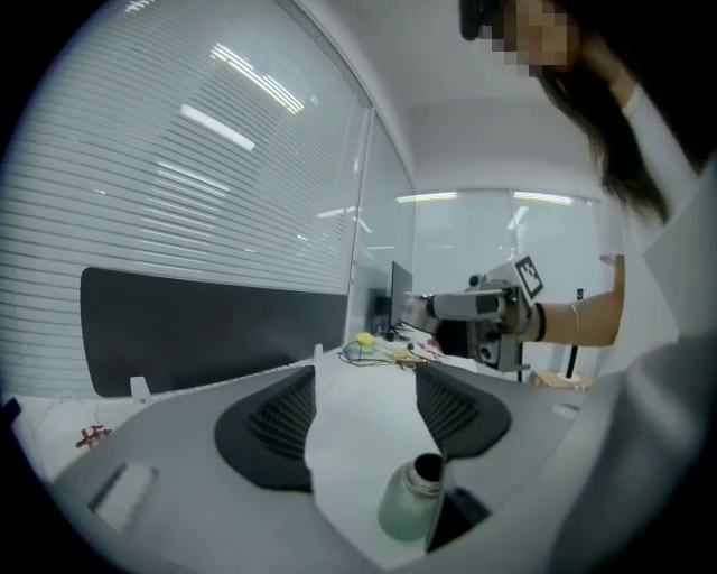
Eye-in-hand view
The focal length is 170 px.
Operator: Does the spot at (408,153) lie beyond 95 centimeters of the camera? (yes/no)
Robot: Yes.
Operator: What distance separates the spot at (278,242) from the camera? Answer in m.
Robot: 0.462 meters.
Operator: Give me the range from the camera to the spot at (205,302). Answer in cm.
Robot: 27.3 centimeters.
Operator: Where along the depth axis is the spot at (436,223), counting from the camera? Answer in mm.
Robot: 1727 millimeters.
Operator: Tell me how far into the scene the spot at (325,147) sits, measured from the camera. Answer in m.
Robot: 0.568 meters.
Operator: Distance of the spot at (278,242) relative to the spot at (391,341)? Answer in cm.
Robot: 68.6 centimeters.
